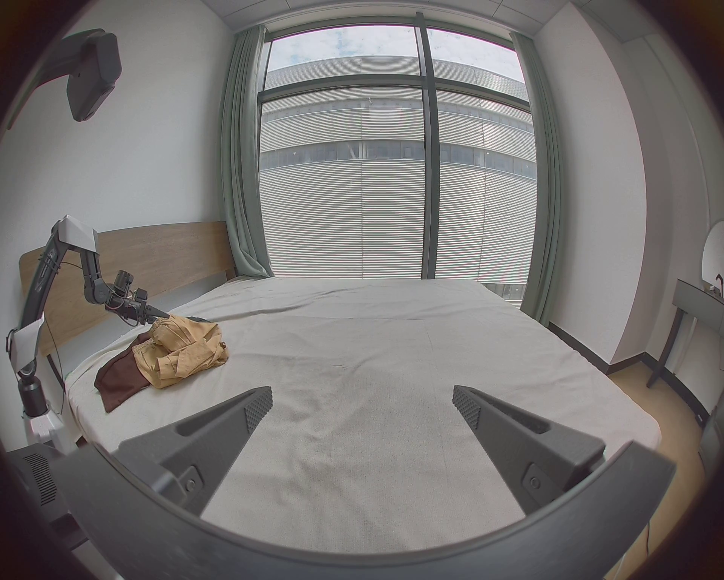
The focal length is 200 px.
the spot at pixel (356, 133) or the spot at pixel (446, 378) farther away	the spot at pixel (356, 133)
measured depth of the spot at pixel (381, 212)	1.43 m
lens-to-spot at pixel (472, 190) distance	1.25 m
